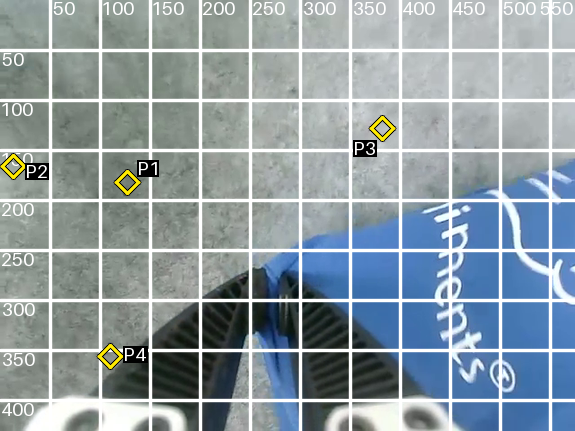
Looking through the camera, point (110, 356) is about 0.18 m away.
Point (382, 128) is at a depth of 0.20 m.
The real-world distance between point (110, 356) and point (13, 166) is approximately 0.09 m.
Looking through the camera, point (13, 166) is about 0.17 m away.
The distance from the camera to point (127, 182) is 0.18 m.
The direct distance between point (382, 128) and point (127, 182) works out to 0.12 m.
